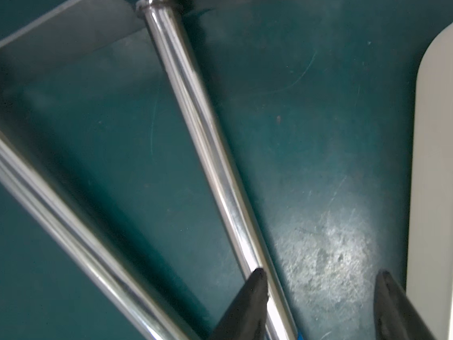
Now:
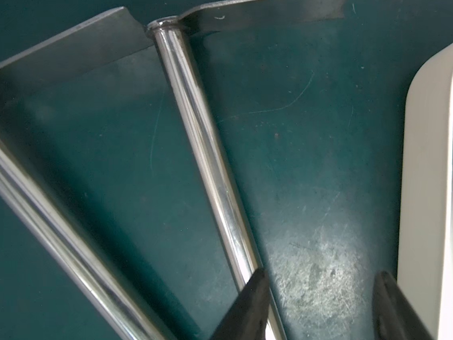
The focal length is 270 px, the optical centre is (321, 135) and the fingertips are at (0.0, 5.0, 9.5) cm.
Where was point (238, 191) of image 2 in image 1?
[240, 177]
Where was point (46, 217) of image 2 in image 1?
[52, 208]
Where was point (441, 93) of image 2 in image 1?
out of view
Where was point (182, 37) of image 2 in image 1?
[174, 16]
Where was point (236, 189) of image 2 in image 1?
[237, 175]
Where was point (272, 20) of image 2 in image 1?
out of view
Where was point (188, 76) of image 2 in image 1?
[182, 57]
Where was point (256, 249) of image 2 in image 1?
[261, 235]
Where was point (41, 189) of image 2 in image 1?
[45, 179]
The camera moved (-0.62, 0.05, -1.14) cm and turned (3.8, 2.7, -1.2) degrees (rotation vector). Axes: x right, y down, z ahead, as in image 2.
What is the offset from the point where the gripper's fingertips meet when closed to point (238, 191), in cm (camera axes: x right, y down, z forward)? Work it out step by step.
In image 1: (240, 177)
Lens distortion: small
Corrected for the turn = (240, 177) rotated by (-3.8, -2.7, 1.2) degrees = (224, 194)
Disparity in x = 224 - 238 = -14 px
Pixels from centre = 224 - 321 = -97 px
Depth = (focal length * move right - pixels from centre * move ahead) / disparity = (270 * (-0.62) - (-97) * (-1.14)) / (-14) = (-167.4 - 110.58) / (-14) = -277.98 / (-14) = 19.9 cm
Right of the camera ≈ -6.1 cm
Down from the camera ≈ 3.9 cm
Offset = (right, down, depth) - fingertips = (-6.1, 3.9, 19.9) - (0.0, 5.0, 9.5) = (-6.1, -1.1, 10.4) cm
Would closing now pinch that exact spot? no
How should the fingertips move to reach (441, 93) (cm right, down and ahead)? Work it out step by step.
In image 1: out of view, so can't triangulate
Estimated depth ≈ 16.1 cm
Right of the camera ≈ 7.2 cm
Down from the camera ≈ -2.3 cm
Offset = (right, down, depth) - fingertips = (7.2, -2.3, 16.1) - (0.0, 5.0, 9.5) = (7.2, -7.3, 6.6) cm
Would closing now pinch that exact spot? no
